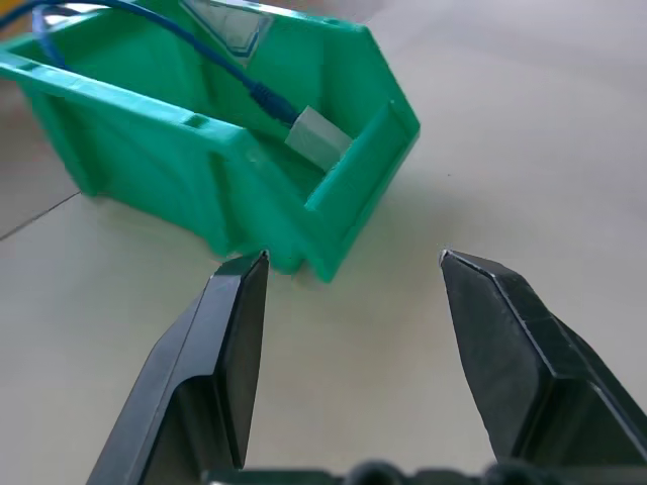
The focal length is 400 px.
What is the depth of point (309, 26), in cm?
19.7
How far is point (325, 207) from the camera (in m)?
0.168
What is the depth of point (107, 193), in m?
0.230
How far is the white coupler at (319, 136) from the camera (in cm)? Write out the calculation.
Physical size ≈ 2.4 cm
Opposite edges: (305, 157), (331, 122)
Apparent size = √((331 - 305)² + (157 - 122)²) = 44 px
Distance = focal length · physical size / apparent size = 400 · 2.4 / 44 = 21.8 cm
